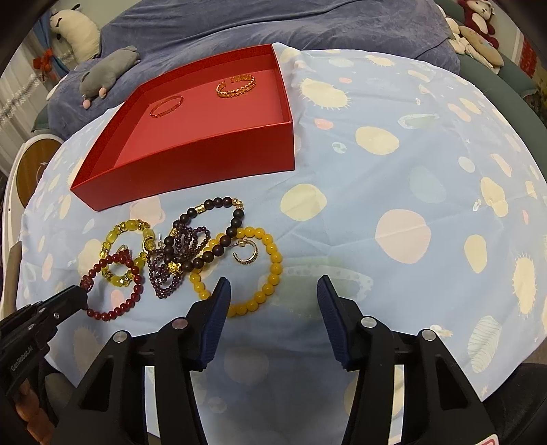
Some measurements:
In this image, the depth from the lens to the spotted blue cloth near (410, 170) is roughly 15.9 centimeters.
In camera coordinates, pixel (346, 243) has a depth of 14.0 centimeters.
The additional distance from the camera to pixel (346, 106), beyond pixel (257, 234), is 5.8 centimeters.
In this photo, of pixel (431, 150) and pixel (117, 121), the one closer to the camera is pixel (431, 150).
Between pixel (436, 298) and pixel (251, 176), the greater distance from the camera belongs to pixel (251, 176).
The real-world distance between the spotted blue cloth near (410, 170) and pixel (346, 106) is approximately 10.9 centimeters.
